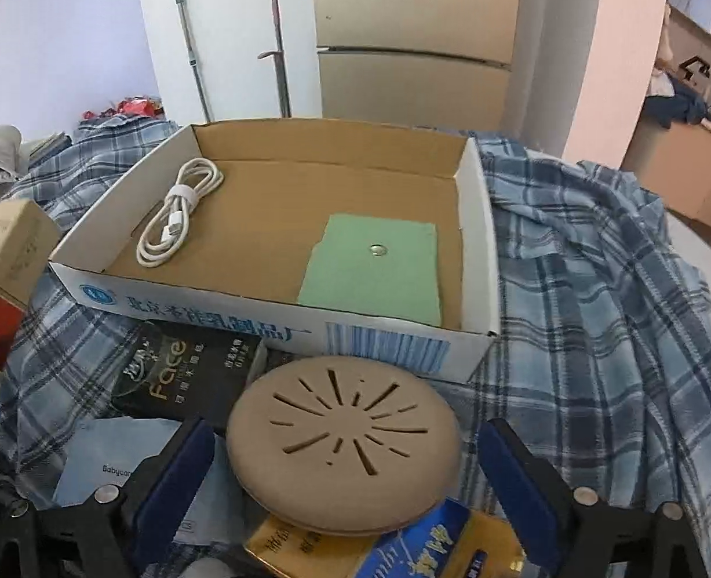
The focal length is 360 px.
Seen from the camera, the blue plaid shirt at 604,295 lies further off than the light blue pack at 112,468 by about 3 in.
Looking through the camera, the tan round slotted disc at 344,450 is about 4 in away.
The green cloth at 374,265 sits 8 in from the camera.
